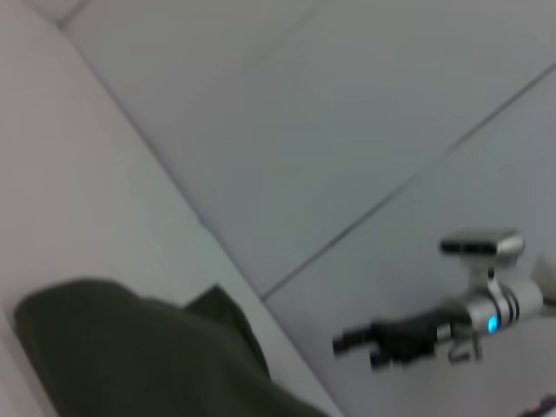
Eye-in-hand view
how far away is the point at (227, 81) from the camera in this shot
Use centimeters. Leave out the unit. 103.9
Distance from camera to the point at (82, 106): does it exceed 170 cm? No
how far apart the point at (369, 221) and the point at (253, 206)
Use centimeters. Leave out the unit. 21.4
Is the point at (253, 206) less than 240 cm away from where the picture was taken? Yes
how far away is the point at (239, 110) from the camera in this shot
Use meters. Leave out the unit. 1.018
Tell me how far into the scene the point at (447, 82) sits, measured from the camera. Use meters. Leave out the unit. 0.902
